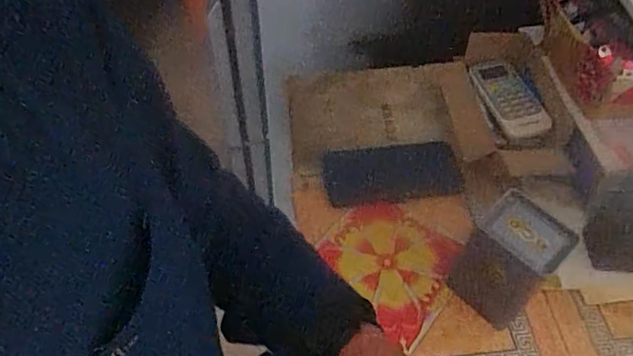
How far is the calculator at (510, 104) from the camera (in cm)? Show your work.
Opposite edges: (485, 61), (534, 136)
True span ≈ 11.8 cm
Apparent span = √((534 - 485)² + (136 - 61)²) = 90 px
Focal length ≈ 500 px
Distance from the camera = focal length · true span / apparent span = 500 · 11.8 / 90 = 65.6 cm
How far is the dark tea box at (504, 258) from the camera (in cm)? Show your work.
Opposite edges: (548, 213), (470, 306)
True span ≈ 12.2 cm
Apparent span = √((548 - 470)² + (306 - 213)²) = 121 px
Distance from the camera = focal length · true span / apparent span = 500 · 12.2 / 121 = 50.4 cm
